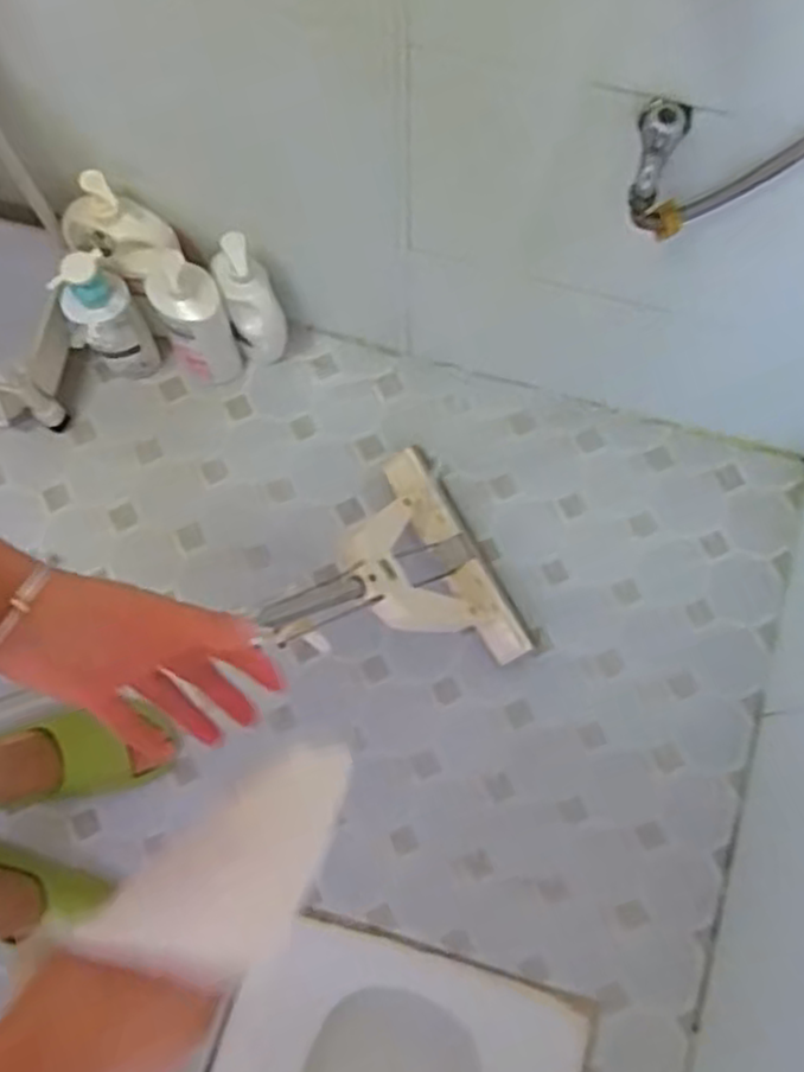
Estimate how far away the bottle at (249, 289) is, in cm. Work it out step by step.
Edges: (222, 234), (276, 362)
True span ≈ 17.9 cm
Apparent span = √((276 - 222)² + (362 - 234)²) = 139 px
Focal length ≈ 860 px
Depth = focal length × true span / apparent span = 860 × 17.9 / 139 = 110.7 cm
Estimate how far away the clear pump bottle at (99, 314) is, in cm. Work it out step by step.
Edges: (72, 251), (132, 378)
True span ≈ 17.8 cm
Apparent span = √((132 - 72)² + (378 - 251)²) = 140 px
Depth = focal length × true span / apparent span = 860 × 17.8 / 140 = 109.3 cm
